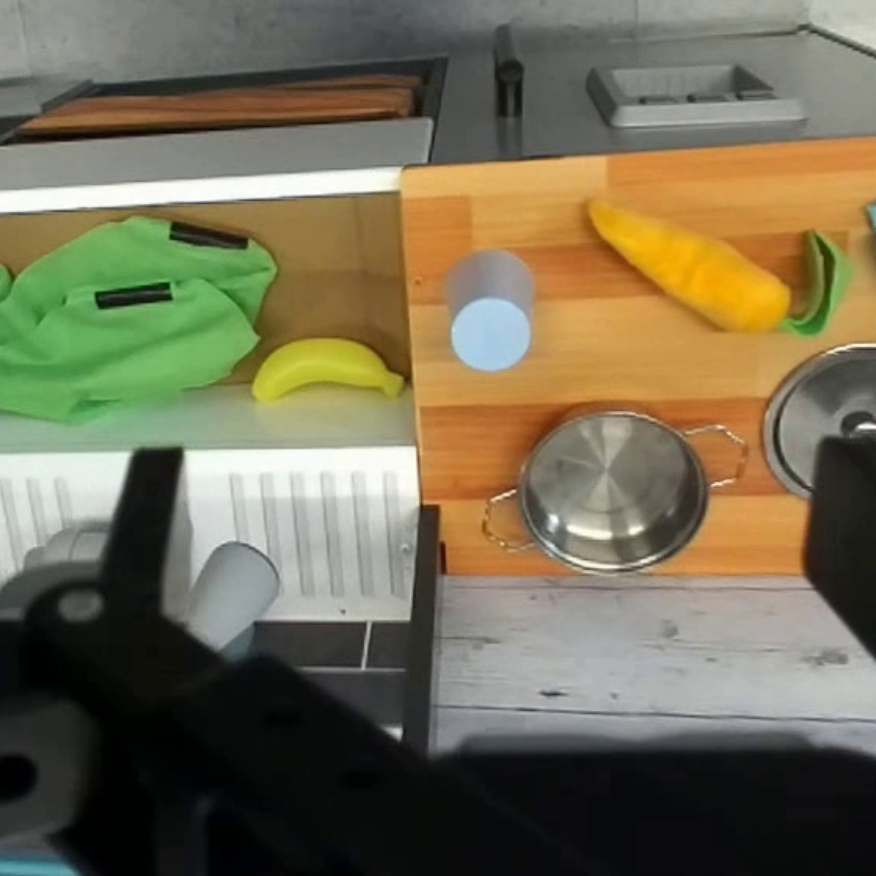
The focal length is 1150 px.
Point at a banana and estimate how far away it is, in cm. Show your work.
Position in the image: (327, 368)
Opposite edges: (257, 372), (387, 366)
Size in the image = √((387 - 257)² + (372 - 366)²) = 130 px
Real size ≈ 8.6 cm
Depth = focal length × real size / size in the image = 1150 × 8.6 / 130 = 76.1 cm
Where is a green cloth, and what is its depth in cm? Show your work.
Position in the image: (104, 327)
Opposite edges: (75, 237), (126, 406)
Size in the image = √((126 - 75)² + (406 - 237)²) = 177 px
Real size ≈ 11.5 cm
Depth = focal length × real size / size in the image = 1150 × 11.5 / 177 = 74.7 cm
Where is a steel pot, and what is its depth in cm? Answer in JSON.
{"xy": [614, 490], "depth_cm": 65.1}
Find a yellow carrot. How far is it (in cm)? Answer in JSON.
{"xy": [696, 262], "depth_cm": 56.2}
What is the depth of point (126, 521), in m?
0.133
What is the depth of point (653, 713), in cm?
57.4
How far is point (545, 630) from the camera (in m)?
0.639
